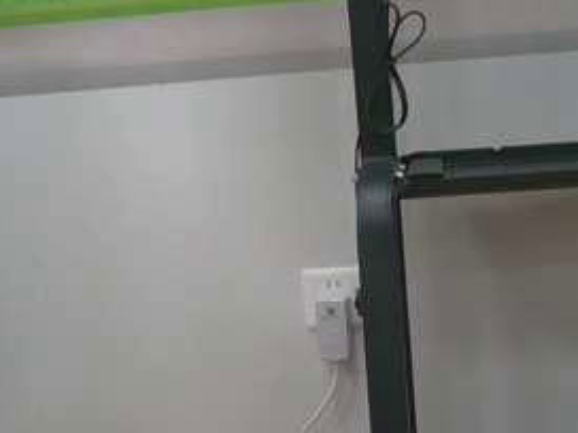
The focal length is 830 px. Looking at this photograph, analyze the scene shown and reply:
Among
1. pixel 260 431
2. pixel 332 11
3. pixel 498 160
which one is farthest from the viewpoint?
pixel 260 431

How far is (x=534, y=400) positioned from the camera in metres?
1.102

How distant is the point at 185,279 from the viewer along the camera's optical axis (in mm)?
1172

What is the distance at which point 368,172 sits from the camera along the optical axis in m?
0.878

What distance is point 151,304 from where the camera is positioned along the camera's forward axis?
118.9 cm

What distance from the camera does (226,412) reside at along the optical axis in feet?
3.935

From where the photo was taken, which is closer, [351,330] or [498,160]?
[498,160]

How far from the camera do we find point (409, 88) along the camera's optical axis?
3.504 feet

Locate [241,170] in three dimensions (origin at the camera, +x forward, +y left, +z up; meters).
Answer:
(1.128, 0.059, 0.058)

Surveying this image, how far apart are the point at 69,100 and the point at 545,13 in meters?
0.620

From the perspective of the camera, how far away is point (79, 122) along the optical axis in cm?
115.8

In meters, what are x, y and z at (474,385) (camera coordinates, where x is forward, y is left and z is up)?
(1.114, -0.256, -0.234)

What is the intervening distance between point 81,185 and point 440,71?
502 mm

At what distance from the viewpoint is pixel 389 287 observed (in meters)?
0.832

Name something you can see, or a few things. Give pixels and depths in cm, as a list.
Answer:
- white wall socket [328,283]: 112.5 cm

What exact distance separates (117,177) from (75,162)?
59mm

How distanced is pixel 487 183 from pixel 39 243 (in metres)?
0.684

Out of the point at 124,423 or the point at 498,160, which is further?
the point at 124,423
